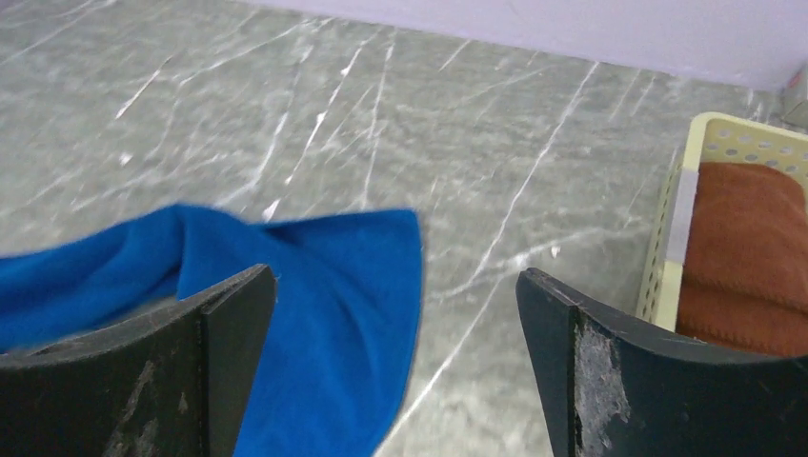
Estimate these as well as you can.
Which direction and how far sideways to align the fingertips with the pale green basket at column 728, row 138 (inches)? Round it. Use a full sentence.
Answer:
Lining my fingers up with the pale green basket at column 728, row 138 takes a sideways move of 10 inches to the right.
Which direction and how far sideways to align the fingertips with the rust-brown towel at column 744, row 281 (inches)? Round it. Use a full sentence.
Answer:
Lining my fingers up with the rust-brown towel at column 744, row 281 takes a sideways move of 9 inches to the right.
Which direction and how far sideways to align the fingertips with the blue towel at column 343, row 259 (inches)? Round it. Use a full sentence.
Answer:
Lining my fingers up with the blue towel at column 343, row 259 takes a sideways move of 2 inches to the left.
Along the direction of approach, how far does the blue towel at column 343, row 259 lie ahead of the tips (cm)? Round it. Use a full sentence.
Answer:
Projected onto the approach axis, the distance from the fingertips to the blue towel at column 343, row 259 comes to 13 centimeters.
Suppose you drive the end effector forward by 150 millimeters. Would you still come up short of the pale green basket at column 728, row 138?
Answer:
Yes
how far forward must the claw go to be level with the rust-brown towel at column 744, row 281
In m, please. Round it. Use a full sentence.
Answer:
Along the tool axis, the rust-brown towel at column 744, row 281 sits beyond the tool tip by 0.07 meters.
